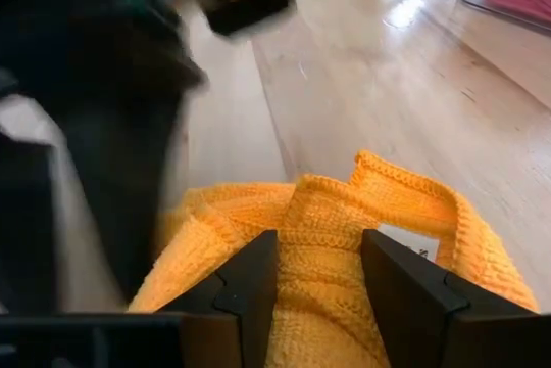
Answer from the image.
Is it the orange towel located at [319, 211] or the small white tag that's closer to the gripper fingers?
The orange towel.
